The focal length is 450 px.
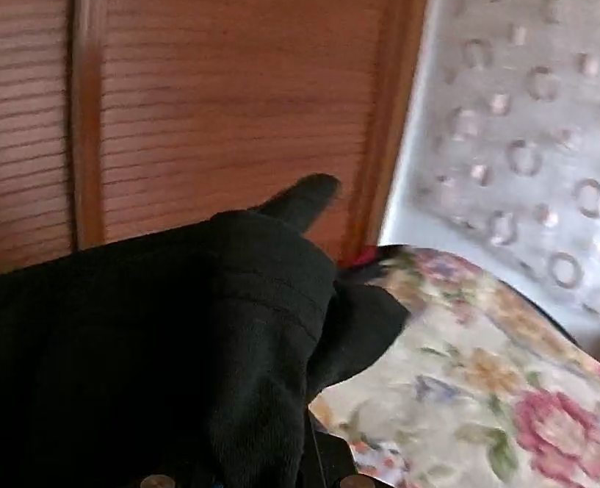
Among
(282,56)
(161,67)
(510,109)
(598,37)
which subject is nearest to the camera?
(161,67)

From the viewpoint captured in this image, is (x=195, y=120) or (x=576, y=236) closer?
(x=195, y=120)

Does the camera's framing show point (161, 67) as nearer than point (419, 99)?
Yes

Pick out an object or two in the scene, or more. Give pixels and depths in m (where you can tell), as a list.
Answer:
- floral quilt (538, 423)
- black garment (112, 342)
- wooden wardrobe (39, 41): 0.583 m

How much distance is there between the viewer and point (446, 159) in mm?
1912

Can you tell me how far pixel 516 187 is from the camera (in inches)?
67.78

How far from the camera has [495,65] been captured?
65.21 inches

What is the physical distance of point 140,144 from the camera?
2.539ft

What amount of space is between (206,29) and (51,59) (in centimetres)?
26.9

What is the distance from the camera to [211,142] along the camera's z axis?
88.2 cm

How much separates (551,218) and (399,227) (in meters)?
0.73

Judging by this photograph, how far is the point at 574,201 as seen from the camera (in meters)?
1.57

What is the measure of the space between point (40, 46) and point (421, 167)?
5.518 feet

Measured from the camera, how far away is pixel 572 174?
1548mm

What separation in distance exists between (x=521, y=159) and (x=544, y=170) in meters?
0.10

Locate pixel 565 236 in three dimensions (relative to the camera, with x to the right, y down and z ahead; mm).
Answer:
(1019, -55, 1617)

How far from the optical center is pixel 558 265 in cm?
165.6

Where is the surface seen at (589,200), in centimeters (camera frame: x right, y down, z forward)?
(108.0, -18.9, 152.5)
